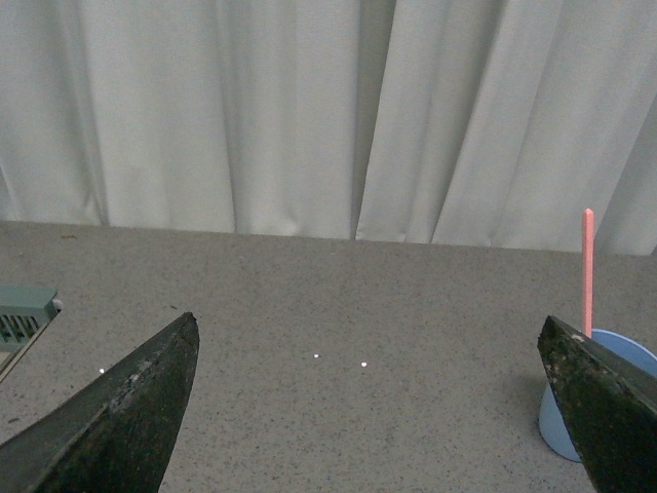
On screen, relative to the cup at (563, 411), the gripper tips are higher.
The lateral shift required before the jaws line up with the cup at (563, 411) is 0.04 meters right.
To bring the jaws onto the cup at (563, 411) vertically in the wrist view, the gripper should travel 0.01 meters down.
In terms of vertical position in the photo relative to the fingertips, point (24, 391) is further down.
